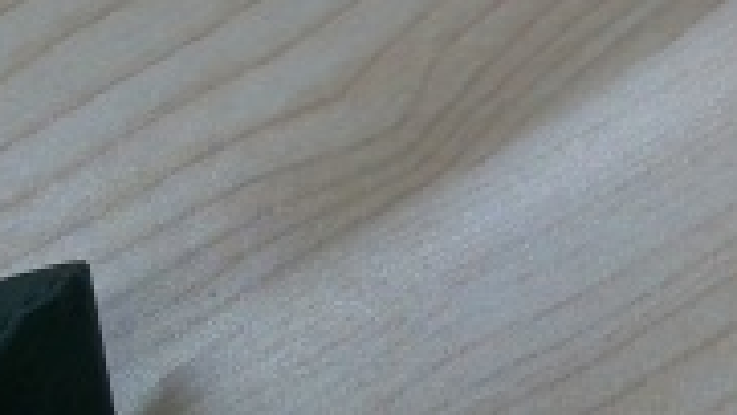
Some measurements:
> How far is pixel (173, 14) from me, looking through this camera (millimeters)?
131 millimeters.
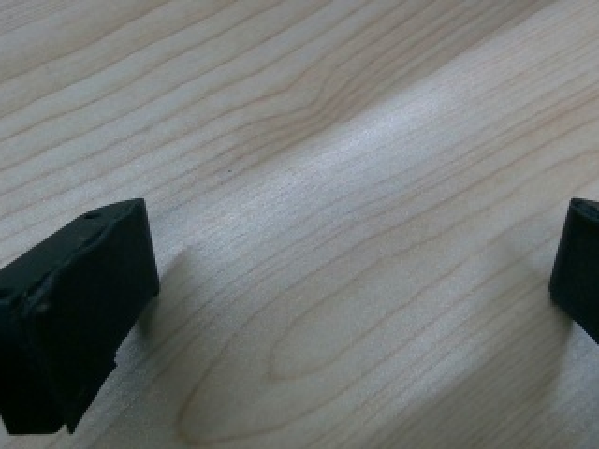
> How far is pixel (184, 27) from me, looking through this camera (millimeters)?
134 millimeters.
